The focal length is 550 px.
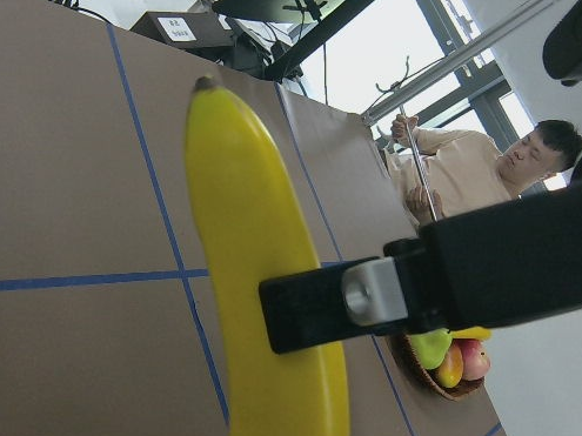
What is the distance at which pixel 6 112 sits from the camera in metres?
0.583

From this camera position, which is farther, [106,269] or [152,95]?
[152,95]

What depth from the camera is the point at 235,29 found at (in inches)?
48.25

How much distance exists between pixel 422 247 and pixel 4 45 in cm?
62.6

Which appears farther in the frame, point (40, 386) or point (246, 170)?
point (40, 386)

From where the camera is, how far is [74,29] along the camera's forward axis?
73.0cm

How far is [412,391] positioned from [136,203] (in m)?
0.615

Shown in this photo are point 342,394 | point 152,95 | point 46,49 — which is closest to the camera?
point 342,394

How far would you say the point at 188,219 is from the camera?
735 millimetres

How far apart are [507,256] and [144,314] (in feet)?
1.672

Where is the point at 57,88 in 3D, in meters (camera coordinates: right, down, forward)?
(-0.286, -0.158, 0.656)

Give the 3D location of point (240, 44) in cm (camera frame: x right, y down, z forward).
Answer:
(-11.3, -38.8, 122.0)

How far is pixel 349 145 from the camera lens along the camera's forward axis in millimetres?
1284

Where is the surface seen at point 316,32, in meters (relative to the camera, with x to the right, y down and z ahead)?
(0.055, -0.400, 1.189)

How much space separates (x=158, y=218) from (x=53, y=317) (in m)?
0.208

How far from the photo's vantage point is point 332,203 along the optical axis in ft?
3.544

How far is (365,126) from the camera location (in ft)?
4.653

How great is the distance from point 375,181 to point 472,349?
0.438 meters

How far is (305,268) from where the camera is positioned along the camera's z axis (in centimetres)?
20.4

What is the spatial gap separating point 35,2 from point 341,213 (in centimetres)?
64.6

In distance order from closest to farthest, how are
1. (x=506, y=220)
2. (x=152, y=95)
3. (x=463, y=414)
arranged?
(x=506, y=220) < (x=152, y=95) < (x=463, y=414)

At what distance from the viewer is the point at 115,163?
67.6 centimetres

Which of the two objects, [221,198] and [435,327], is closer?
[435,327]
